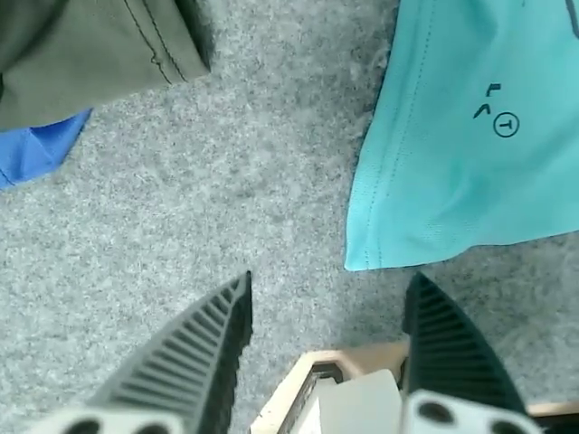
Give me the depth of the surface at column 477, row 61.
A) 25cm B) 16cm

B) 16cm

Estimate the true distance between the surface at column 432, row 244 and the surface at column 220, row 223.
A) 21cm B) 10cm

B) 10cm

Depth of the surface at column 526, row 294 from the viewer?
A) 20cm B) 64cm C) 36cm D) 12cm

A) 20cm

